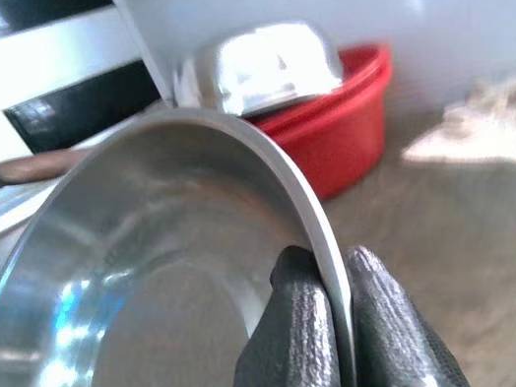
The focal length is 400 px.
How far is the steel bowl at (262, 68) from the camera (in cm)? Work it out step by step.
Physical size ≈ 17.7 cm
Opposite edges: (174, 95), (335, 47)
Apparent size = sqrt((335 - 174)^2 + (95 - 47)^2) = 168 px
Distance from the camera = focal length * physical size / apparent size = 400 * 17.7 / 168 = 42.1 cm
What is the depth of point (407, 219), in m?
0.342
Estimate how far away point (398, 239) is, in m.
0.321
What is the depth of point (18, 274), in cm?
17.1
